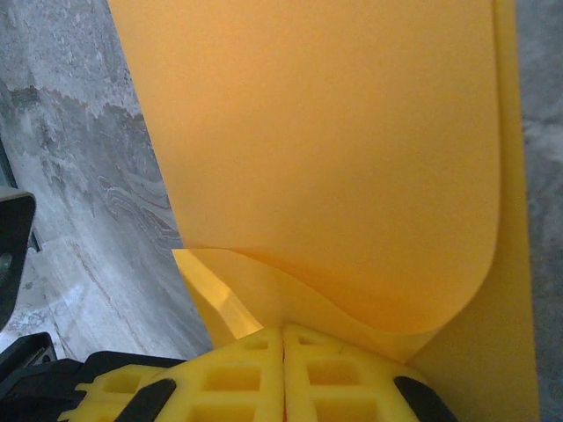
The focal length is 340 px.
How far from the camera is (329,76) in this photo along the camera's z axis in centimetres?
6.0

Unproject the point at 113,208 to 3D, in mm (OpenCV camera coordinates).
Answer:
(-83, -1, 167)

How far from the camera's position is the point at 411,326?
0.211 ft

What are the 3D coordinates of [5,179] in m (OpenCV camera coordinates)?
(-0.299, -0.034, 0.367)

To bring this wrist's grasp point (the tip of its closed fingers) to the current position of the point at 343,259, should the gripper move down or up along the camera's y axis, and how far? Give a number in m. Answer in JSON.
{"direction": "up", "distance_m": 0.025}

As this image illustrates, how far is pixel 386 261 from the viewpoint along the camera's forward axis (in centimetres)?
6.4

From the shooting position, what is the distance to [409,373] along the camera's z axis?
0.211 ft

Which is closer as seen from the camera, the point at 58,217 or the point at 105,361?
the point at 105,361

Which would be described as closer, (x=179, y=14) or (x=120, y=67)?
(x=179, y=14)

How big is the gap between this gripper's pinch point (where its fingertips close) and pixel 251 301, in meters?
0.016

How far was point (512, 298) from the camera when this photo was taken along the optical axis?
50 mm

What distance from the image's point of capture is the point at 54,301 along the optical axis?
46.4 cm

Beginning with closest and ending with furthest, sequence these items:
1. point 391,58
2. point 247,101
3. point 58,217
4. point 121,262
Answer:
point 391,58
point 247,101
point 121,262
point 58,217

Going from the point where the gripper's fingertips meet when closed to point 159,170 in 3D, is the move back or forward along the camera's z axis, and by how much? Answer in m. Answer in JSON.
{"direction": "forward", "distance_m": 0.025}

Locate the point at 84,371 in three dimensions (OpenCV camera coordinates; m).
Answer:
(-0.063, 0.051, 0.109)

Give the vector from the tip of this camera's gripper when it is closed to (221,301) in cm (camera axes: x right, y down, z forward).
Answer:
(-2.1, -0.6, 2.0)

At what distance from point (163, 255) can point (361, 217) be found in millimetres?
100

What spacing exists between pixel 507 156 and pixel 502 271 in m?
0.017

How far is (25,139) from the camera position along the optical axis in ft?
0.865

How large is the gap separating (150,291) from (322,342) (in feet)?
0.371

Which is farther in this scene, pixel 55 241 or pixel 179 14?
pixel 55 241

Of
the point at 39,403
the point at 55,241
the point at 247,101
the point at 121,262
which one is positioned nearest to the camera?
the point at 247,101

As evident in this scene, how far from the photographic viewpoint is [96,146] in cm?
15.6

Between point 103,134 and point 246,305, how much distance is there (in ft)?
0.325

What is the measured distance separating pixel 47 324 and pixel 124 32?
2.021 ft

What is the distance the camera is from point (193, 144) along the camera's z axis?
0.097 metres

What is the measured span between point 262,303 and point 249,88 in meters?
0.057
